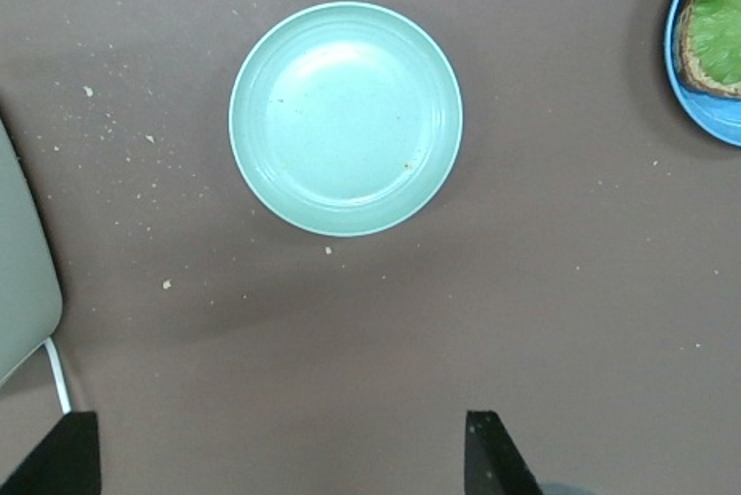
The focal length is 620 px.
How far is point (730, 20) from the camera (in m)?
0.519
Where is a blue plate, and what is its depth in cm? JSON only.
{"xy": [344, 106], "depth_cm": 54.1}
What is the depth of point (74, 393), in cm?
58.4
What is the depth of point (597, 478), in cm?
62.8
